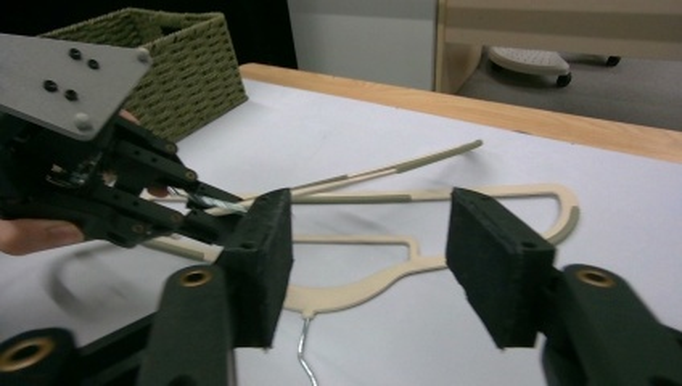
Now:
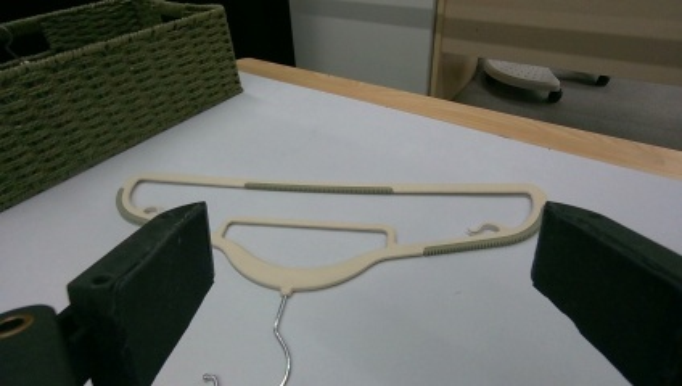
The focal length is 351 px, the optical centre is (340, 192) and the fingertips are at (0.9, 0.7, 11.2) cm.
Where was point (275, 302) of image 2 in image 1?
[297, 327]
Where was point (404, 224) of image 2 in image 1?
[425, 234]
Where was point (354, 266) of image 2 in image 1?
[377, 282]
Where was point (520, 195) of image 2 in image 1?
[545, 196]
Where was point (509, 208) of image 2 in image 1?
[534, 211]
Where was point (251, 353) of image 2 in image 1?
[277, 382]
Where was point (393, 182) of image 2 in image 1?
[410, 189]
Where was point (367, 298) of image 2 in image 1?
[393, 317]
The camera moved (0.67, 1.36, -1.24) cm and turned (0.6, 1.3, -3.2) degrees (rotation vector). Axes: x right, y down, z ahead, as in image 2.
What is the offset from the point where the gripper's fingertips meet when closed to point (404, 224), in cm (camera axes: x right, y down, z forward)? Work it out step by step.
Match in image 1: (425, 234)
Lens distortion: small
Without the rotation = (425, 234) rotated by (-0.6, -1.3, 3.2) degrees = (414, 242)
Parallax in y = 242 - 224 = 18 px
Pixels from centre = 242 - 192 = 50 px
Depth = (focal length * move down - pixels from centre * move ahead) / parallax = (351 * 1.36 - 50 * (-1.24)) / 18 = (477.36 - (-62)) / 18 = 539.36 / 18 = 30.0 cm
Right of the camera = (x - centre x) * depth / focal length = (404 - 340) * 30.0 / 351 = 5.5 cm
Down from the camera = (y - centre y) * depth / focal length = (224 - 192) * 30.0 / 351 = 2.7 cm
From the fingertips = (right, down, depth) - fingertips = (5.5, 2.7, 30.0) - (0.9, 0.7, 11.2) = (4.6, 2.0, 18.8) cm
Would closing now pinch that exact spot? no
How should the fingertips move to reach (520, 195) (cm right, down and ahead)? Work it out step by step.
Match in image 1: (545, 196)
Lens distortion: small
Without the rotation = (545, 196) rotated by (-0.6, -1.3, 3.2) degrees = (534, 211)
Parallax in y = 211 - 195 = 16 px
Pixels from centre = 211 - 192 = 19 px
Depth = (focal length * move down - pixels from centre * move ahead) / parallax = (351 * 1.36 - 19 * (-1.24)) / 16 = (477.36 - (-23.56)) / 16 = 500.92 / 16 = 31.3 cm
Right of the camera: about 16.2 cm
Down from the camera: about 0.3 cm
From the fingertips = (right, down, depth) - fingertips = (16.2, 0.3, 31.3) - (0.9, 0.7, 11.2) = (15.3, -0.4, 20.1) cm
Would closing now pinch that exact spot? no
